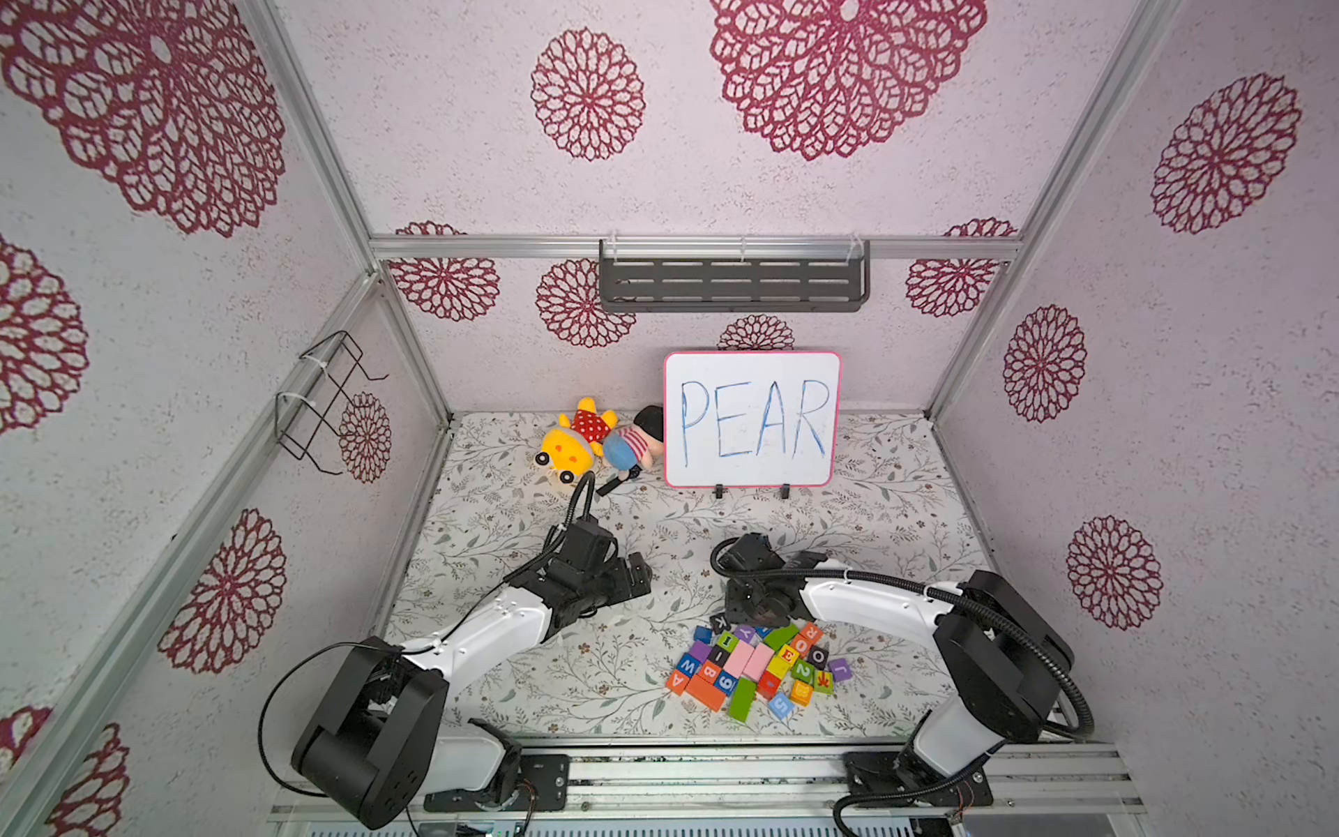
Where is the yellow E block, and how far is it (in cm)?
(780, 665), 84.6 cm
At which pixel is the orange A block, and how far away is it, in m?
(676, 681), 0.836 m
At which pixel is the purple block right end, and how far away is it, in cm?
(841, 669), 85.1 cm
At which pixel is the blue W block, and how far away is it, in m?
(687, 665), 0.856 m
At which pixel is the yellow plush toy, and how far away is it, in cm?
(569, 449), 107.6 cm
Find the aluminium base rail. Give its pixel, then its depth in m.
(1037, 780), 0.771 m
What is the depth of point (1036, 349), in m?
0.95
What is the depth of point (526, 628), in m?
0.58
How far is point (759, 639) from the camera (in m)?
0.89
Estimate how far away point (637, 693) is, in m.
0.84
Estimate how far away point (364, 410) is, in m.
0.97
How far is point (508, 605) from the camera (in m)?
0.59
